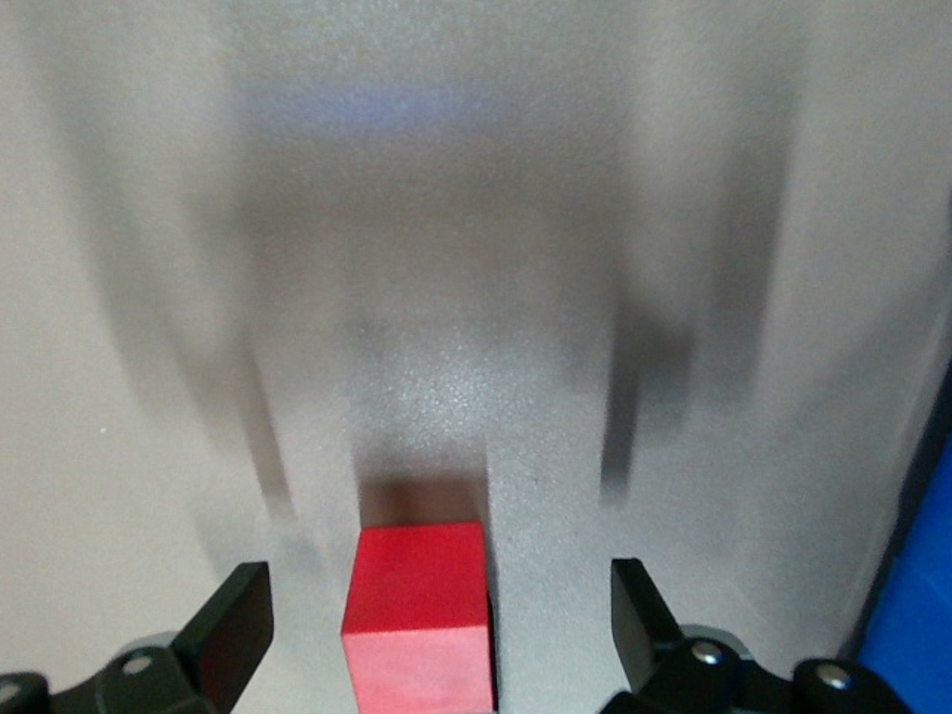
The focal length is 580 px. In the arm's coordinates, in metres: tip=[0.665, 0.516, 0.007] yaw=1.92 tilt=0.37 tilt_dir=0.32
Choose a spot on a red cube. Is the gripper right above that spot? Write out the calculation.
Red cube: at (418, 610)
Where the gripper would land: (441, 569)
Offset right in the picture: about -0.003 m
Offset up in the picture: about 0.014 m, after correcting for the viewing angle (in raw pixels, the point is below the landing spot)
Picture right, in the arm's axes = (cos(yaw), sin(yaw)) = (cos(1.92), sin(1.92)) = (-0.342, 0.940)
Picture up, in the arm's axes = (-sin(yaw), cos(yaw)) = (-0.940, -0.342)
Move = offset right * picture right + offset up * picture up = -0.003 * (-0.342, 0.940) + 0.014 * (-0.940, -0.342) = (-0.012, -0.008) m
Goal = tip + move = (0.665, 0.516) + (-0.012, -0.008) = (0.653, 0.508) m
Length of the move = sqrt((-0.012)^2 + (-0.008)^2) = 0.014 m
Lined up (within 0.02 m)? 0.014 < 0.02, so yes
